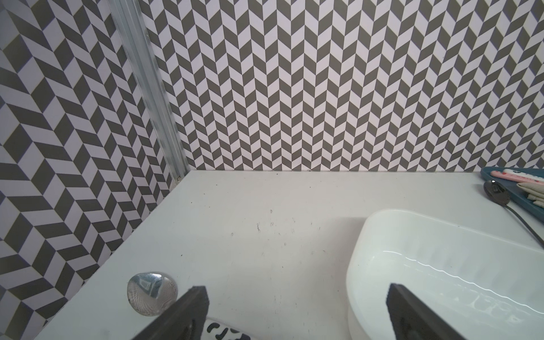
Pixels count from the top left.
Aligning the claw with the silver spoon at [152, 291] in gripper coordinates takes 6 in left and 4 in down.
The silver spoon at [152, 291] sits 8 in from the gripper's fingertips.
